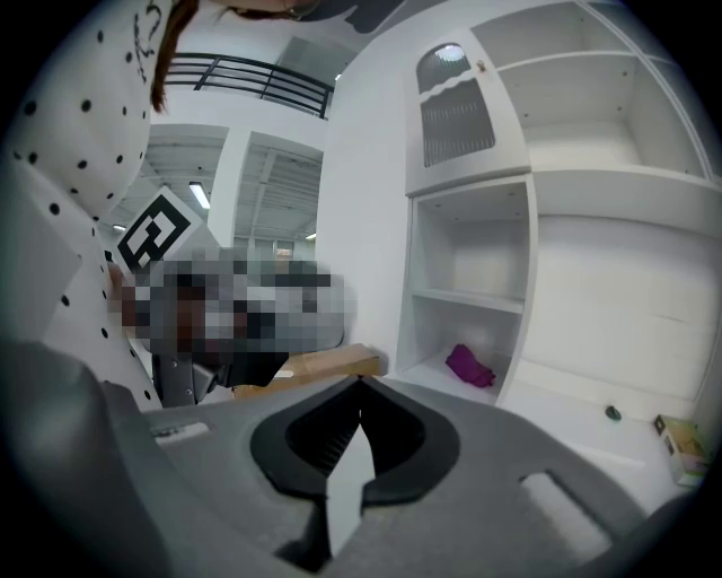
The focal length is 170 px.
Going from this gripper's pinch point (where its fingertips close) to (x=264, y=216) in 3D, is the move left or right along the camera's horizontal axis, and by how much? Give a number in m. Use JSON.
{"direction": "left", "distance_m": 2.504}

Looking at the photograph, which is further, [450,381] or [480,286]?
[480,286]

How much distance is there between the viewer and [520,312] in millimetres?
235

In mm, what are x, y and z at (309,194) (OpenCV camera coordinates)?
(-1021, -1812, 2920)

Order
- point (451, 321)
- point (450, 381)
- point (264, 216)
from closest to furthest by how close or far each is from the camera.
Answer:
1. point (450, 381)
2. point (451, 321)
3. point (264, 216)

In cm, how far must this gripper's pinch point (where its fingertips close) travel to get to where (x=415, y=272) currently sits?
36.4

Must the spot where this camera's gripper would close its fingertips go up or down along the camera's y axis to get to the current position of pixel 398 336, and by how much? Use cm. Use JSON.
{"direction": "down", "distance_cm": 7.6}

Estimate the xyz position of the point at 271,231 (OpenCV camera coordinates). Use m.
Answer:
(-2.827, -1.784, 4.727)

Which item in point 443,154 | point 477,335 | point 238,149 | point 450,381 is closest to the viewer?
point 443,154

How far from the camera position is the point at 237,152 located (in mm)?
1044

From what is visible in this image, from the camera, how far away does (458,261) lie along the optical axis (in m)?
0.548

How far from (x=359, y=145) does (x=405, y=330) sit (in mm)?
1261

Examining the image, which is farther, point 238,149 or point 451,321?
point 238,149

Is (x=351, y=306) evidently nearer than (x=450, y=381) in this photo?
No

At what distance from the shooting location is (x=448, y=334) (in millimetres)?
574

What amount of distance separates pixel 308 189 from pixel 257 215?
1870mm

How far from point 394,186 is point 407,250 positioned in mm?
526

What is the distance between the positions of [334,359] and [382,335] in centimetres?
27.8

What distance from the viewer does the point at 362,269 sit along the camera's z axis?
98.5 cm

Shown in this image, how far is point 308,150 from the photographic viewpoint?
149.0cm

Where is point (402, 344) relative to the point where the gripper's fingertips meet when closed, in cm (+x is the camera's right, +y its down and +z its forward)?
(11.3, 9.7, 34.3)

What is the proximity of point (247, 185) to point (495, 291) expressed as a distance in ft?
11.375

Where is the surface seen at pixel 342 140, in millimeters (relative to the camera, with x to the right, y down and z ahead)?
(-182, -1290, 1191)

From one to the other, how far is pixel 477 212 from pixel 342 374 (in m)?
0.737

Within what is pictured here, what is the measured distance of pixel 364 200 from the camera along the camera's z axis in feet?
3.122

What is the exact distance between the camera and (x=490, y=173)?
243 millimetres

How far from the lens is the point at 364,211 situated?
3.129ft
